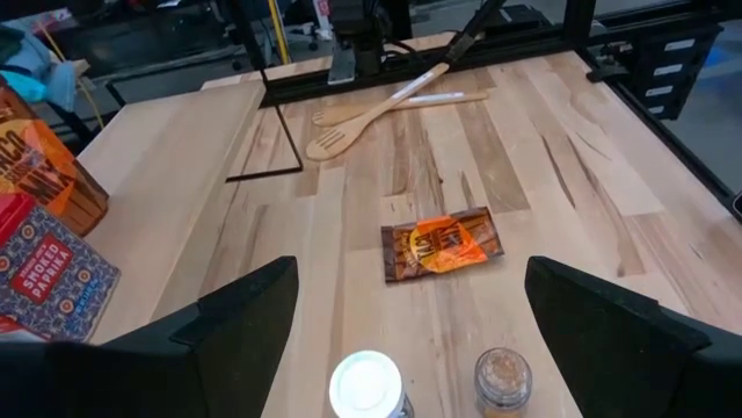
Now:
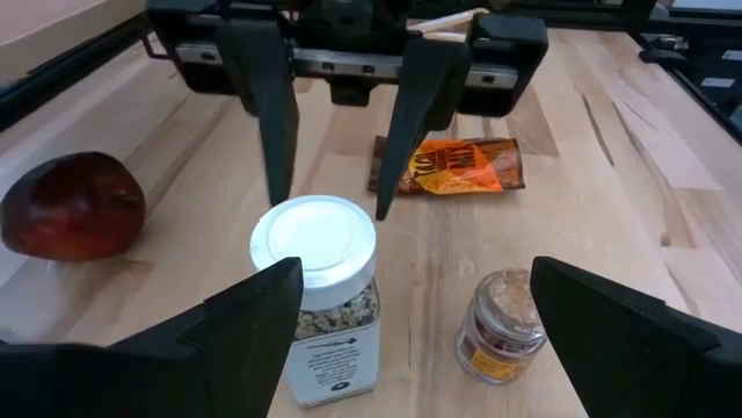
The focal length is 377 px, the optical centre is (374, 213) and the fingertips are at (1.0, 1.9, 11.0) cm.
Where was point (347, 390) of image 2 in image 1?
out of view
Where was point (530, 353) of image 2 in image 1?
[523, 403]
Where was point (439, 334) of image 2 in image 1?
[461, 393]
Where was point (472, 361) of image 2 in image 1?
[485, 414]
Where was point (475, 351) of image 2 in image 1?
[486, 409]
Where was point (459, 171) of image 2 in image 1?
[451, 249]
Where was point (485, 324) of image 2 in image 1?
[487, 394]
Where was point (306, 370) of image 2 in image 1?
out of view
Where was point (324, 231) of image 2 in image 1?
[368, 382]
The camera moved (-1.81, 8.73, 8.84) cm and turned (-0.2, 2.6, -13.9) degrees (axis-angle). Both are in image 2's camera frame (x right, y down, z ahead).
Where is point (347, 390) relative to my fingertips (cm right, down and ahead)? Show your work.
In image 1: out of view, so can't triangulate
Depth by eye ≈ 18.2 cm
Right of the camera = (x − centre x) × depth ÷ focal length = (347 − 374) × 18.2 ÷ 377 = -1.3 cm
Down from the camera = (y − centre y) × depth ÷ focal length = (390 − 213) × 18.2 ÷ 377 = 8.5 cm
From the fingertips = (right, down, depth) − fingertips = (-1.3, 8.5, 18.2) − (1.0, 1.9, 11.0) = (-2.3, 6.6, 7.2) cm
Between the fingers? no
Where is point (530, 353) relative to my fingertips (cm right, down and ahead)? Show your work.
In image 1: (523, 403)
Lens distortion: small
Without the rotation = (523, 403) rotated by (0.2, -2.6, 13.9) degrees = (455, 426)
Parallax in x = 455 − 530 = -75 px
Pixels from centre = 455 − 374 = 81 px
Depth = (focal length × move right − pixels from centre × move ahead) ÷ parallax = (377 × (-1.81) − 81 × 8.84) ÷ (-75) = (-682.37 − 716.04) ÷ (-75) = -1398.41 ÷ (-75) = 18.6 cm
Right of the camera = (x − centre x) × depth ÷ focal length = (530 − 374) × 18.6 ÷ 377 = 7.7 cm
Down from the camera = (y − centre y) × depth ÷ focal length = (353 − 213) × 18.6 ÷ 377 = 6.9 cm
From the fingertips = (right, down, depth) − fingertips = (7.7, 6.9, 18.6) − (1.0, 1.9, 11.0) = (6.7, 5.0, 7.6) cm
Between the fingers? no
